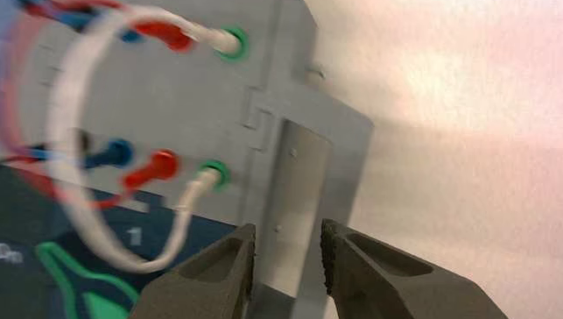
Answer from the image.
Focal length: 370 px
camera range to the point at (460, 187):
23 centimeters.
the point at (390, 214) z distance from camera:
24 centimeters.
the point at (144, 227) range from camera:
18 centimeters.
